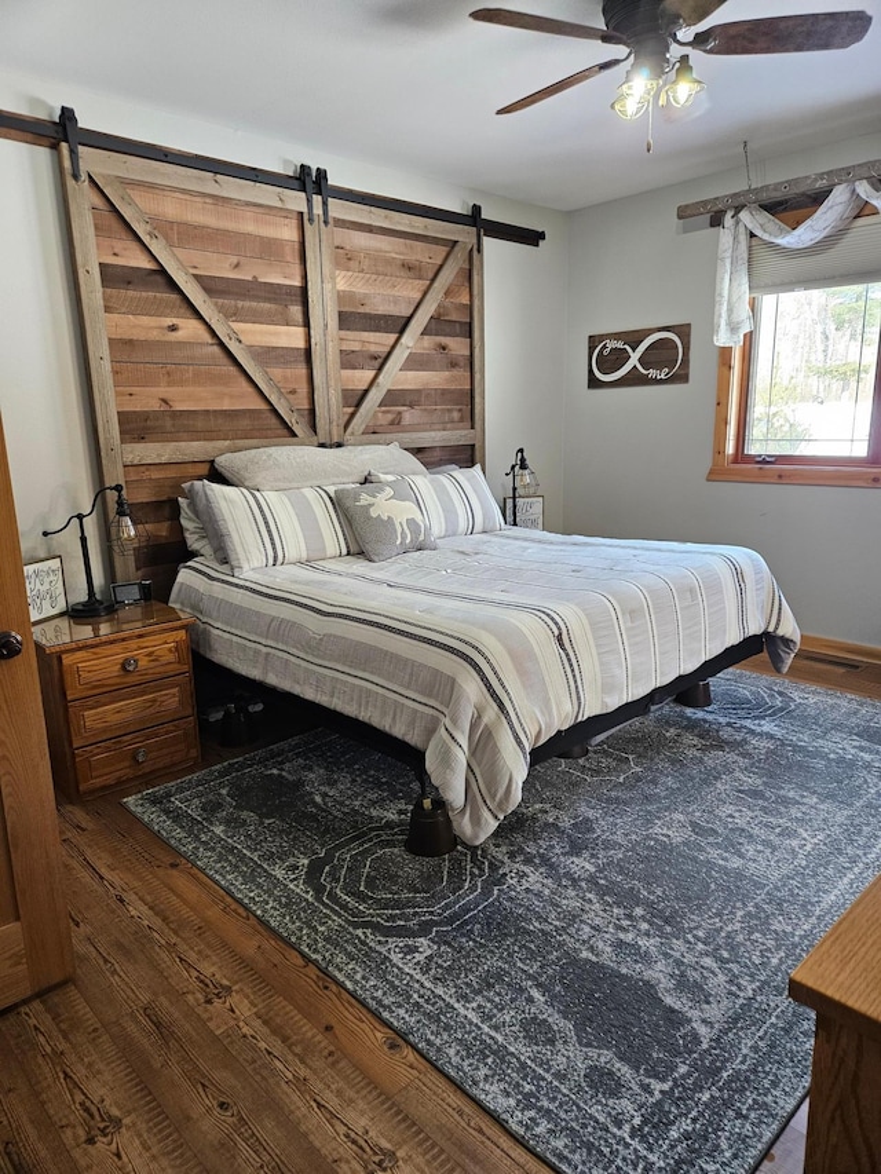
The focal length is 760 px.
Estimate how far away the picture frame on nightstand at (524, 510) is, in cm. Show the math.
Endpoints: (503, 511), (543, 511)
Real span ≈ 26.3 cm
Span in the image = 543 − 503 = 40 px
Depth = focal length × real span ÷ span in the image = 760 × 26.3 ÷ 40 = 499.7 cm
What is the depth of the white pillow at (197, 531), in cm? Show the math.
Endpoints: (180, 496), (207, 559)
Real span ≈ 31.1 cm
Span in the image = √((207 − 180)² + (559 − 496)²) = 69 px
Depth = focal length × real span ÷ span in the image = 760 × 31.1 ÷ 69 = 342.6 cm
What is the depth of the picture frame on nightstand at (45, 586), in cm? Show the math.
Endpoints: (42, 559), (50, 619)
Real span ≈ 23.4 cm
Span in the image = √((50 − 42)² + (619 − 559)²) = 61 px
Depth = focal length × real span ÷ span in the image = 760 × 23.4 ÷ 61 = 291.5 cm
